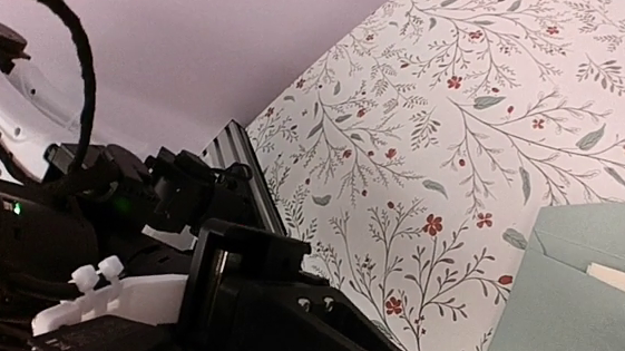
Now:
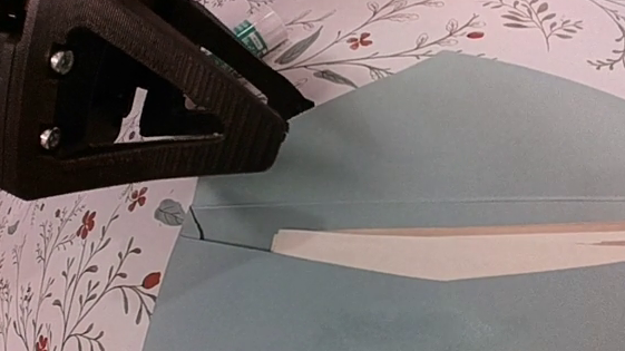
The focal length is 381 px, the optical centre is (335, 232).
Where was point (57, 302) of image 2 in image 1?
[410, 276]
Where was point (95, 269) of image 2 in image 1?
[451, 261]
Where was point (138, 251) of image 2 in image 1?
[492, 258]
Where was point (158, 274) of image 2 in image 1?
[511, 277]
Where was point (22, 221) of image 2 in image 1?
[336, 197]
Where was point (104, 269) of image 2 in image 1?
[460, 263]
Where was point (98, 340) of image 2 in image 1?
[461, 309]
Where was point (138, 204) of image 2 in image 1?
[486, 224]
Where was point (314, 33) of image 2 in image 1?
[600, 129]
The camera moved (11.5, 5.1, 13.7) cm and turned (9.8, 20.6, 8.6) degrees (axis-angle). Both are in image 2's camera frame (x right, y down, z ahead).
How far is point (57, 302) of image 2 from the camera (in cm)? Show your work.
Match in image 1: (410, 276)
Lens distortion: too large to triangulate
Estimated depth ~ 17.2 cm
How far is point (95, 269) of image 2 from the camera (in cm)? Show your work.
Match in image 1: (451, 261)
Lens distortion: too large to triangulate
Estimated depth ~ 17.0 cm
